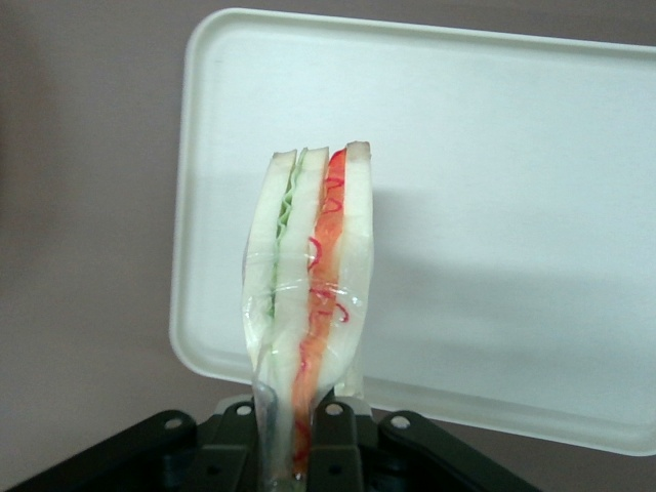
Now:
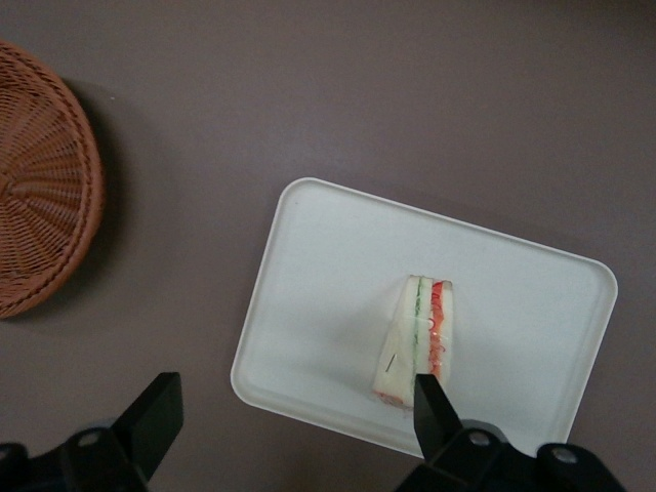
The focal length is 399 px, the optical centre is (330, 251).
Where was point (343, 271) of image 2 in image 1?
hidden
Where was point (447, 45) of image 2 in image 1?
out of view
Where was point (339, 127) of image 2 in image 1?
out of view
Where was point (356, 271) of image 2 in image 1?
hidden
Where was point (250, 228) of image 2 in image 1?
[160, 115]
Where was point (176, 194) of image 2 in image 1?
[44, 83]
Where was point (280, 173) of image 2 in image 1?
[186, 17]
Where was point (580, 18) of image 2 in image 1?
out of view
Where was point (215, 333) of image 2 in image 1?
[144, 282]
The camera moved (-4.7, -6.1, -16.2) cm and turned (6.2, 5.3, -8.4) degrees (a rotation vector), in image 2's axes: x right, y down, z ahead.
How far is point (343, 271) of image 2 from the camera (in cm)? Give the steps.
Same point in image 1: hidden, so can't triangulate
Estimated depth ≈ 44.4 cm
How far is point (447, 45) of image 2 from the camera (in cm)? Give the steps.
Same point in image 1: out of view, so can't triangulate
Estimated depth ≈ 42.6 cm
